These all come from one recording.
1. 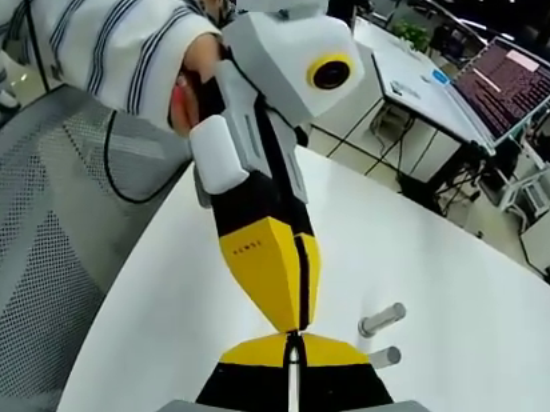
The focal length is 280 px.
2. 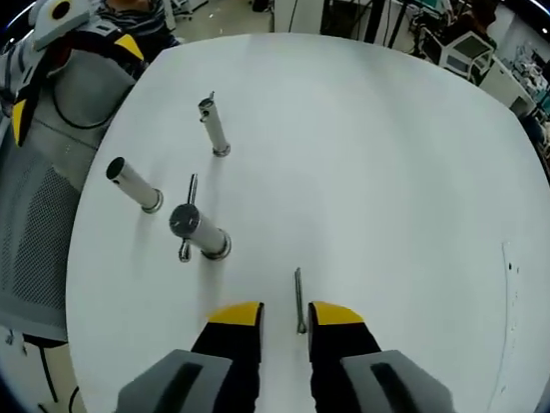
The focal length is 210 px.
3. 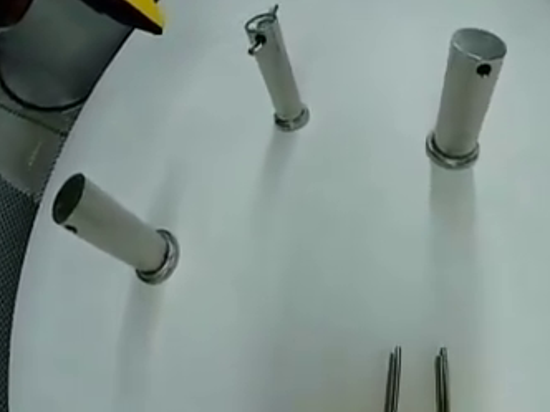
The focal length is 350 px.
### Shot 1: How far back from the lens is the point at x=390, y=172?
Its depth is about 2045 mm.

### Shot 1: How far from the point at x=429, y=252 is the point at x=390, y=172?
That's roughly 1745 mm.

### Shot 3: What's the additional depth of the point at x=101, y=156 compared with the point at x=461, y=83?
Depth difference is 116 mm.

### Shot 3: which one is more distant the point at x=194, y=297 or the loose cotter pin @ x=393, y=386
The point at x=194, y=297 is farther.

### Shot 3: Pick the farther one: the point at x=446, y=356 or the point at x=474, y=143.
It would be the point at x=474, y=143.

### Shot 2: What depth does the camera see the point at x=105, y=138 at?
Its depth is about 223 mm.

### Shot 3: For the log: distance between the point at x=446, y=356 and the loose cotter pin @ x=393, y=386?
Looks like 23 mm.

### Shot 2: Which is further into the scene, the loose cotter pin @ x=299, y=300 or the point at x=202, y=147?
Farther: the point at x=202, y=147

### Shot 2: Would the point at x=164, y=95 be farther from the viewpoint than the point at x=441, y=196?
yes

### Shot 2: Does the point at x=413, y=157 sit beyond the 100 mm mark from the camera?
yes

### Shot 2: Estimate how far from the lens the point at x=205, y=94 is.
The depth is 242 mm.

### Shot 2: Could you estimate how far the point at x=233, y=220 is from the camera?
Estimated at 174 mm.

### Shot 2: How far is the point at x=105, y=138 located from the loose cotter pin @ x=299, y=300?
Approximately 325 mm.

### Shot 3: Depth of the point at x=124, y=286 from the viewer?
166 mm or so.

